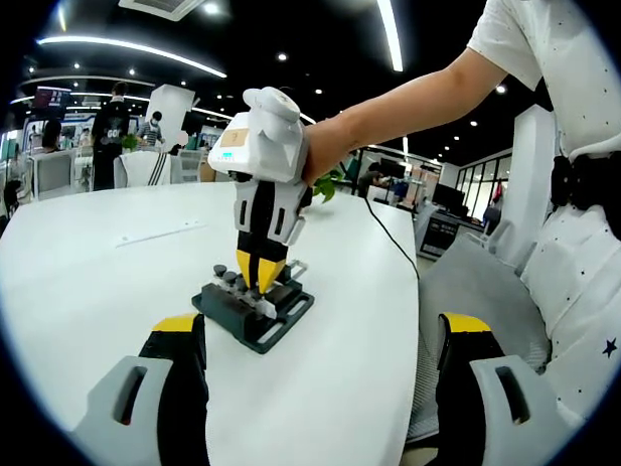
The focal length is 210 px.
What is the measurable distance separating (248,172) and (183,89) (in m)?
6.564

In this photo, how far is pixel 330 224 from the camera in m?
0.828

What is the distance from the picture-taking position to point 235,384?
16.9cm

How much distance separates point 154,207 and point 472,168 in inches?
258.46

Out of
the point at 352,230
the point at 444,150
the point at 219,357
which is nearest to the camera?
the point at 219,357

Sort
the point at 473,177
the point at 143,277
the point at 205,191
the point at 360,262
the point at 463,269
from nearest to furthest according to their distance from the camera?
1. the point at 143,277
2. the point at 463,269
3. the point at 360,262
4. the point at 205,191
5. the point at 473,177

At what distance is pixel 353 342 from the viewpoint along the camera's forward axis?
0.875ft

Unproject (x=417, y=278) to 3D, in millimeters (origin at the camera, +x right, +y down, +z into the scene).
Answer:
(285, 123, 514)

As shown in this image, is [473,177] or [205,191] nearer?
[205,191]

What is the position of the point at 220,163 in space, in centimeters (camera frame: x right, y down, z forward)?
(-7.2, -5.5, 15.3)

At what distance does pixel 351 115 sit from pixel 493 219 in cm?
300.6

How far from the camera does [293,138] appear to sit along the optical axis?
163 mm

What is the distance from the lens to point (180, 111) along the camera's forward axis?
432.3 cm

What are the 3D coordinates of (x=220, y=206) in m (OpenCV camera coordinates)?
(-0.342, -0.098, 0.761)

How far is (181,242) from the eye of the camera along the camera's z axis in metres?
0.431

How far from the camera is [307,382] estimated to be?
193 mm

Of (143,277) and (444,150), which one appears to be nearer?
(143,277)

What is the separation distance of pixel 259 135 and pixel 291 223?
9.2 cm

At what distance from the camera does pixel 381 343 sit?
0.270m

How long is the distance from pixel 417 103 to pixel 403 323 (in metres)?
0.335

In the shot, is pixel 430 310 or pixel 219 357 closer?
pixel 219 357

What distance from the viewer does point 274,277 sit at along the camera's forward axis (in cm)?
22.8

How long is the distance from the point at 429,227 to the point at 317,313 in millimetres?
2919
